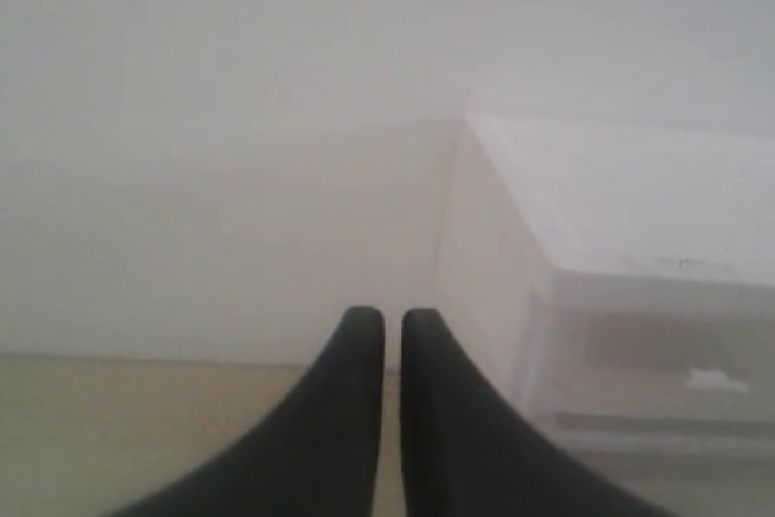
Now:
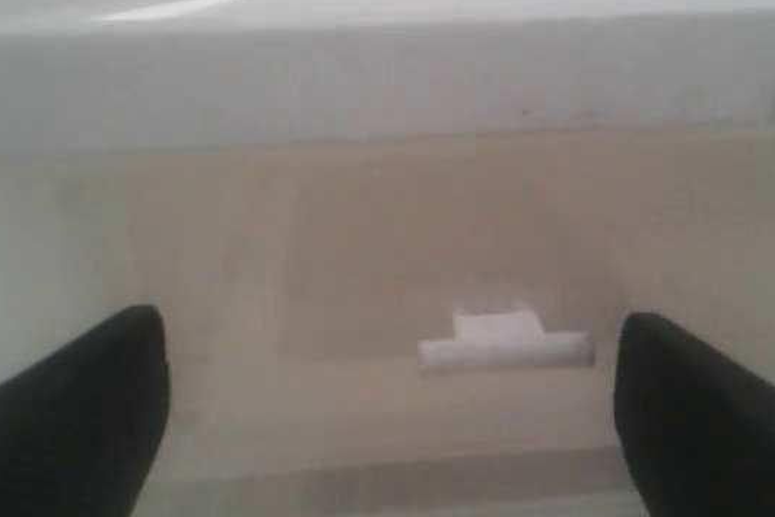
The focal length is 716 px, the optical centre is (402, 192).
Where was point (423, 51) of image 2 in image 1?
[725, 287]
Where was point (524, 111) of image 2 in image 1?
[751, 307]
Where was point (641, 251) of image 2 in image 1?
[772, 353]
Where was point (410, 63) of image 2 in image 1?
[720, 290]
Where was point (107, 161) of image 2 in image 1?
[607, 305]
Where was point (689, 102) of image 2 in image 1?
out of view
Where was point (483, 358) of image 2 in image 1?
[700, 384]
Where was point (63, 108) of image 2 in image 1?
[607, 292]
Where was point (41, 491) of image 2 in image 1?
on the gripper
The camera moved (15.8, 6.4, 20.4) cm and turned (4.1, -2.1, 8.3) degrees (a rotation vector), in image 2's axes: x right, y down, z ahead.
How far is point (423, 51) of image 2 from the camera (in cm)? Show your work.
Match in image 1: (725, 287)
Lens distortion: small
Without the rotation = (725, 287) rotated by (-4.1, 2.1, -8.3) degrees = (775, 291)
Disparity in x = 775 - 423 = 352 px
Pixels from centre = 775 - 402 = 373 px
Depth = (focal length * move right - pixels from centre * move ahead) / disparity = (716 * 15.8 - 373 * 20.4) / 352 = (11312.8 - 7609.2) / 352 = 3703.6 / 352 = 10.5 cm
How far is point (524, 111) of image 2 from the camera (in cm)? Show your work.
Match in image 1: (751, 307)
Lens distortion: small
Without the rotation = (751, 307) rotated by (-4.1, 2.1, -8.3) degrees = (806, 307)
Disparity in x = 806 - 524 = 282 px
Pixels from centre = 806 - 402 = 404 px
Depth = (focal length * move right - pixels from centre * move ahead) / disparity = (716 * 15.8 - 404 * 20.4) / 282 = (11312.8 - 8241.6) / 282 = 3071.2 / 282 = 10.9 cm
